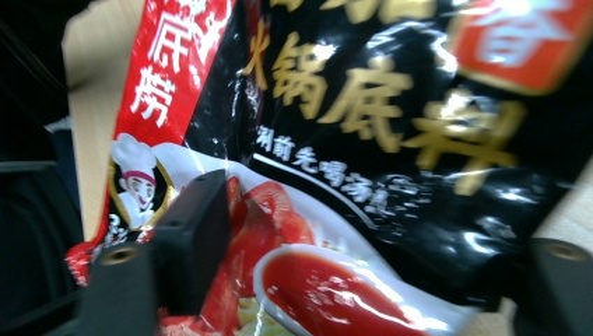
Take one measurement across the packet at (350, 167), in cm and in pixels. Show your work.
Real size ~ 16.8 cm
Endpoints: (112, 167), (582, 167)
Size in pixels = 582 - 112 = 470 px
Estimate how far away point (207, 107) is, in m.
0.110
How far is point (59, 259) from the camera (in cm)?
23.4
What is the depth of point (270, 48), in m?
0.088
